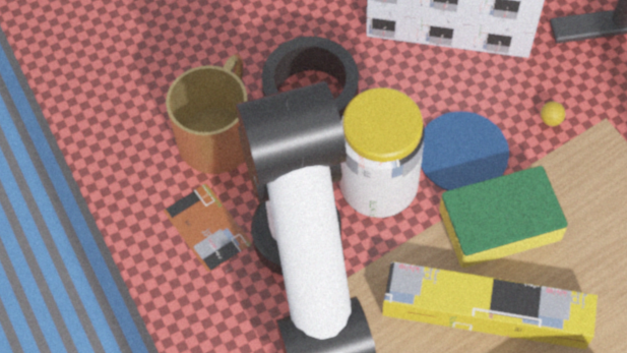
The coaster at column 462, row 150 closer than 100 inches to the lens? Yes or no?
yes

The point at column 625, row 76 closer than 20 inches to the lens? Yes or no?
no

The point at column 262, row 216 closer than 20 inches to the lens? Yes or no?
no

